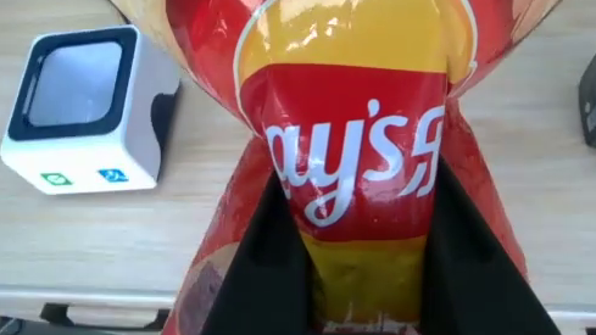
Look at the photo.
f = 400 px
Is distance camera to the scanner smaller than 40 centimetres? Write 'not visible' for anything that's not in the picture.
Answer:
yes
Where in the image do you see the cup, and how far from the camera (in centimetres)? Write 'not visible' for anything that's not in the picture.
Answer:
not visible
